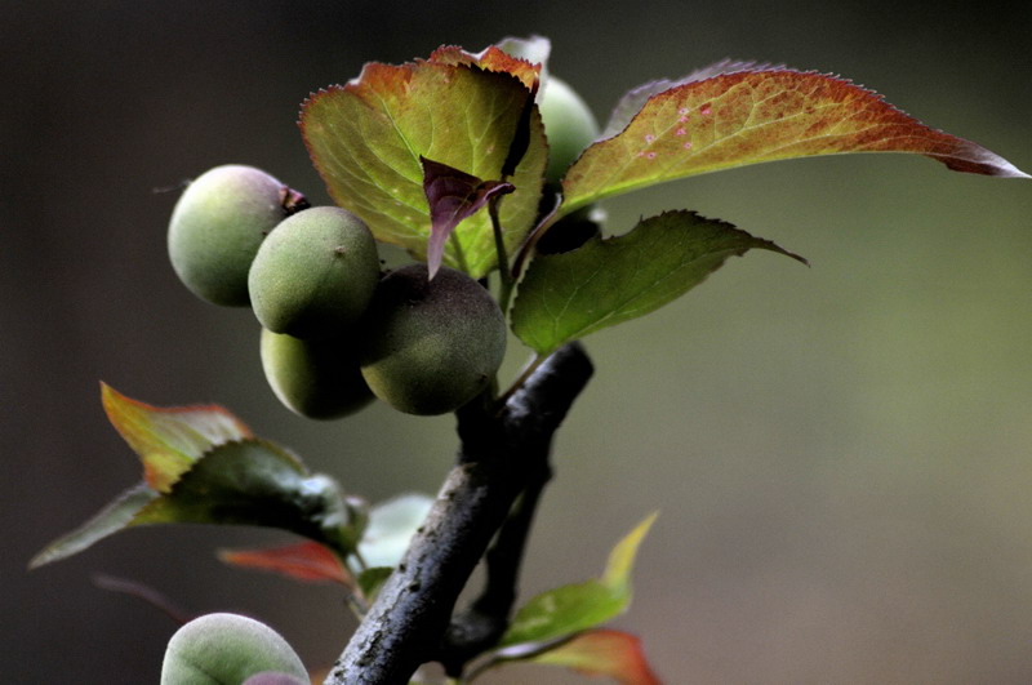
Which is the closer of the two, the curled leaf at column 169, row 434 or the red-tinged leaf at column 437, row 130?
Closer: the red-tinged leaf
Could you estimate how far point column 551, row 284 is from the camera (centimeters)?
Close to 24.3 centimeters.
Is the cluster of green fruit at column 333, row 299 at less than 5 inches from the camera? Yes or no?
No
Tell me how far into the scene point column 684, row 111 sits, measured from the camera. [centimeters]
It's about 23.5 centimeters away.
